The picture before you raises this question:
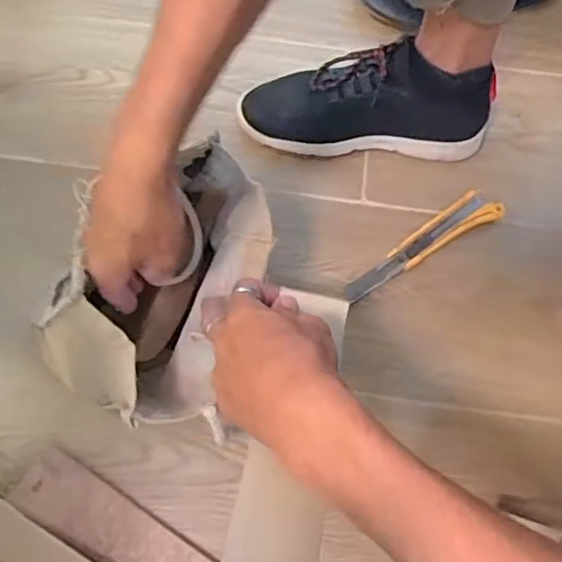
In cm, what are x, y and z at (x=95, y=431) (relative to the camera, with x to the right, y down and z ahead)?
(-16.9, 13.7, 52.6)

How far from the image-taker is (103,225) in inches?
13.79

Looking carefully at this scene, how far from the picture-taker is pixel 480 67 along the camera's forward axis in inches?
21.64

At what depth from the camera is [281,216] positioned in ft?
1.965

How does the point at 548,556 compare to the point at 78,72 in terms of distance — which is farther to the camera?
the point at 78,72

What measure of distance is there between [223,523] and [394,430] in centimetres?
17.3

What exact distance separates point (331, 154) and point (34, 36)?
0.385 meters

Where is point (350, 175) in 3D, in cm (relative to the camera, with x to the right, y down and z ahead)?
(7.6, -11.6, 63.2)

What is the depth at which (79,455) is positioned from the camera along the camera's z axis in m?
0.518

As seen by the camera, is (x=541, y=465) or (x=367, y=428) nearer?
(x=367, y=428)

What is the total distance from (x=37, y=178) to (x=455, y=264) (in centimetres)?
45.2

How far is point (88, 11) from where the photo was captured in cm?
70.6

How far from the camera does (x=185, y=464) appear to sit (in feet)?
1.672

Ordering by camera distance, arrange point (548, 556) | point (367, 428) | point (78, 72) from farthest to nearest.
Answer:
point (78, 72) → point (367, 428) → point (548, 556)

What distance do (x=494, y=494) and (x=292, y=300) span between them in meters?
0.283

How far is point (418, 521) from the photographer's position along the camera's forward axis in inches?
9.48

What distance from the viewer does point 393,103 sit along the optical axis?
576mm

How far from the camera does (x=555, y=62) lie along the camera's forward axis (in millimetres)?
701

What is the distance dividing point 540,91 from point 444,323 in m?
0.320

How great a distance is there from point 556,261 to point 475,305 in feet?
0.333

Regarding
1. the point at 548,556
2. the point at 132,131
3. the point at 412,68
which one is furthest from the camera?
the point at 412,68

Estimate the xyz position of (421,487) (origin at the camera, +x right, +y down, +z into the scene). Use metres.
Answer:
(0.060, 0.087, 0.243)
